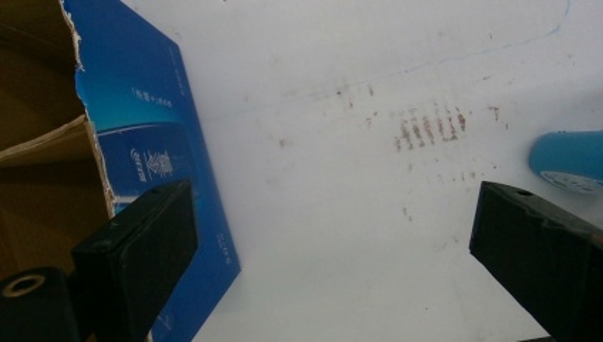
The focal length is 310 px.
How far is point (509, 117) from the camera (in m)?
0.303
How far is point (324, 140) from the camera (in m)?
0.316
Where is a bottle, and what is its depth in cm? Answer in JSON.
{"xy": [568, 154], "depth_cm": 25.6}
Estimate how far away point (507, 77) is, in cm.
29.9
